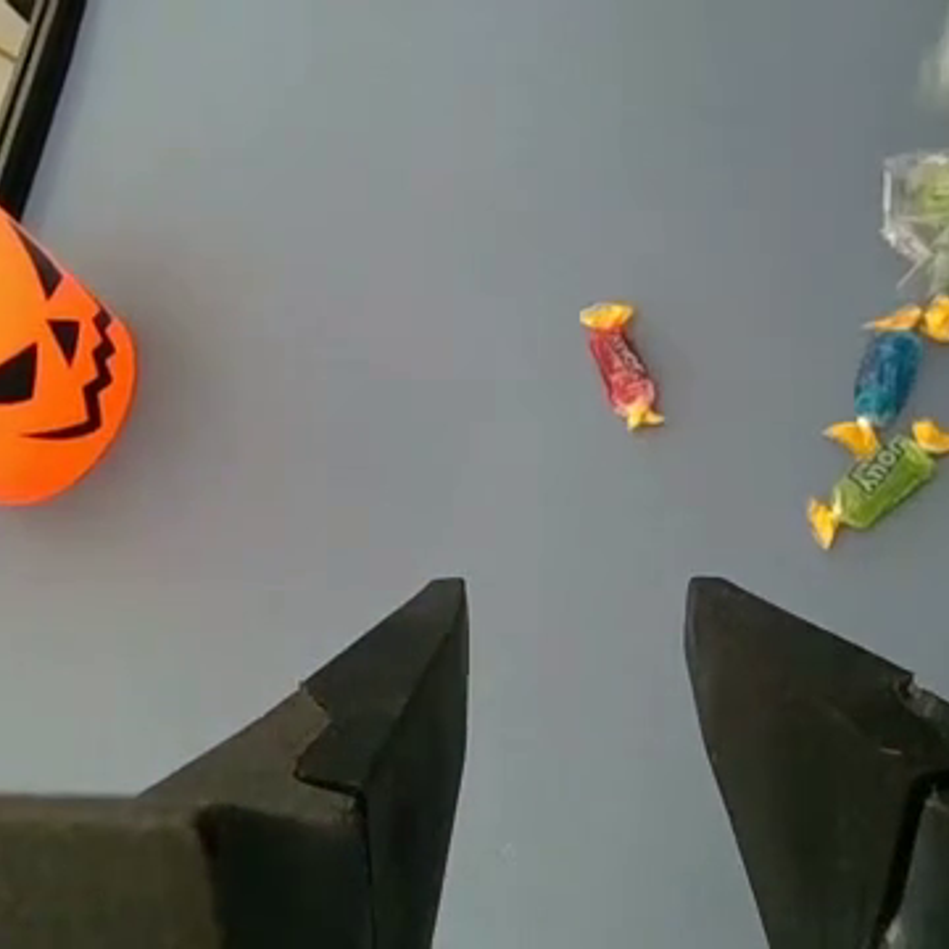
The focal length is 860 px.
Question: Gripper pointing at the single red candy at 626,367 with under 0.78 inches of offset from its axis? True or false?
Answer: False.

Question: What's the forward offset of the single red candy at 626,367 from the fingertips along the tool axis? Reply in plain English.
Answer: The single red candy at 626,367 lies ahead of the gripper tips, along the gripper axis, by 8.4 inches.

